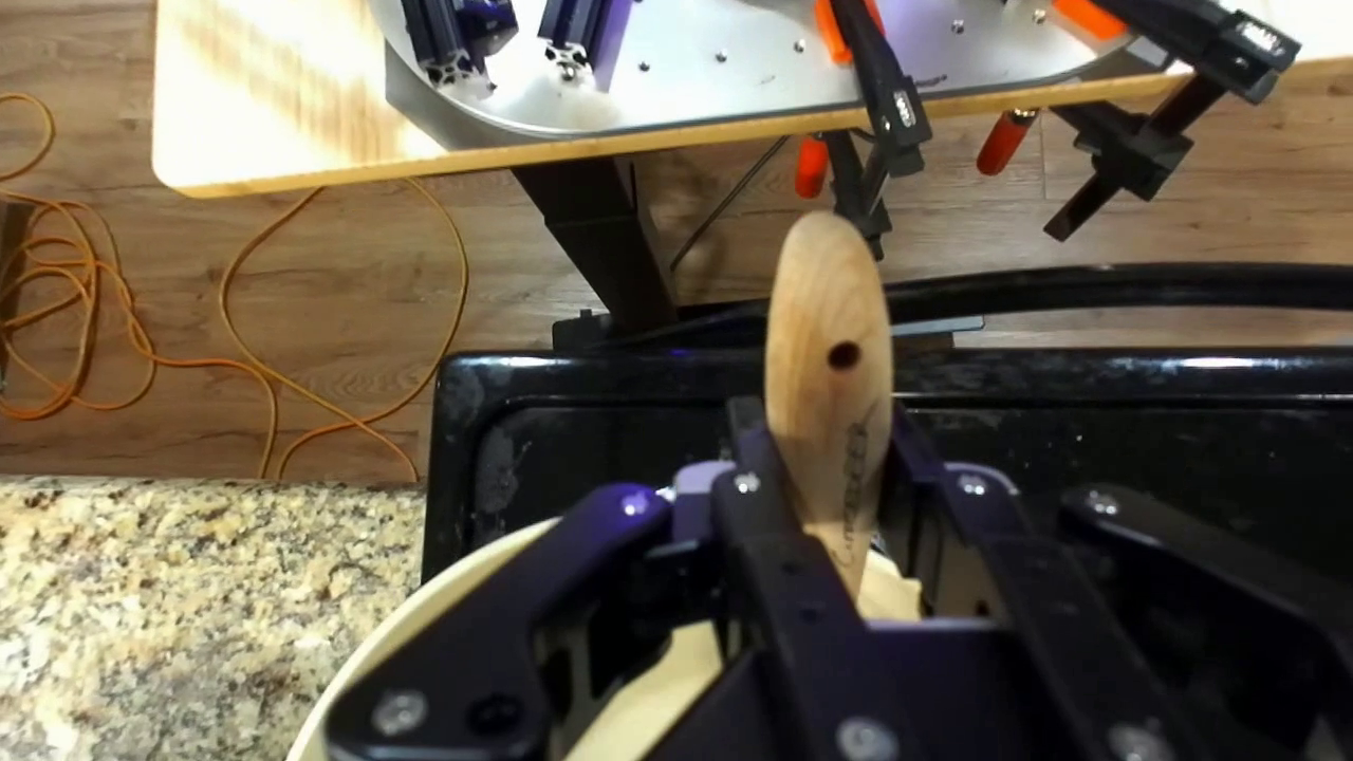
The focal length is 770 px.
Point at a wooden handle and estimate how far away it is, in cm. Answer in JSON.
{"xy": [829, 339], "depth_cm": 13.7}
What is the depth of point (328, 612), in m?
0.406
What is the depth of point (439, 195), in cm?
137.2
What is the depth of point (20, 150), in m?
1.461
